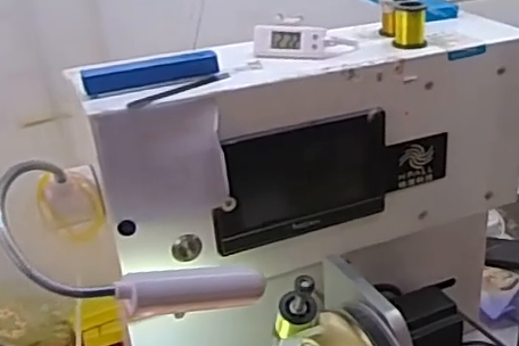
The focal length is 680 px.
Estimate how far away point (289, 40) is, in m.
0.483
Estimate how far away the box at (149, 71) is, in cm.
44.0
